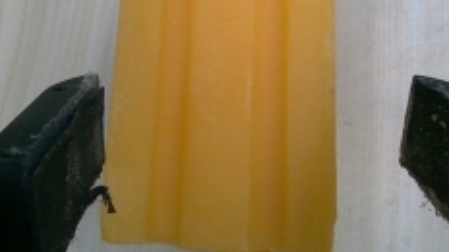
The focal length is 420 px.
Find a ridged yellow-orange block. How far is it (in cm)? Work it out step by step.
Position in the image: (221, 150)
Edges: (113, 90), (333, 90)
Size in pixels = 333 - 113 = 220 px
Physical size ≈ 6.9 cm
Depth = focal length * physical size / size in pixels = 420 * 6.9 / 220 = 13.2 cm
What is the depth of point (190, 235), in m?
0.12
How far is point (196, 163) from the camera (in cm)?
12.6
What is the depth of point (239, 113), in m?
0.13
